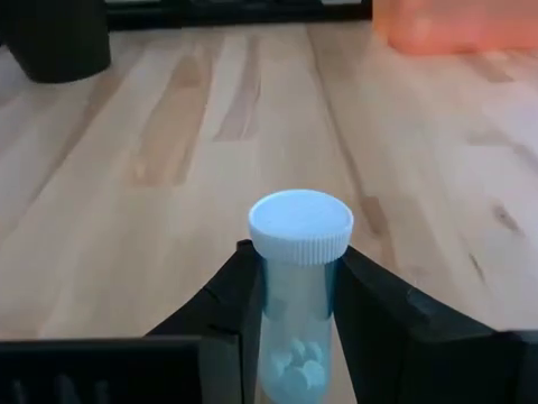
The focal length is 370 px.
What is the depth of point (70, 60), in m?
0.33
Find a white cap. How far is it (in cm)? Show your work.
Position in the image: (299, 218)
Endpoints: (249, 227), (352, 227)
Apparent size = 352 - 249 = 103 px
Actual size: about 2.4 cm
Distance from the camera = focal length * actual size / apparent size = 370 * 2.4 / 103 = 8.6 cm
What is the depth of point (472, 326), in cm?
6.1
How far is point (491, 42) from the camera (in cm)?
36.1
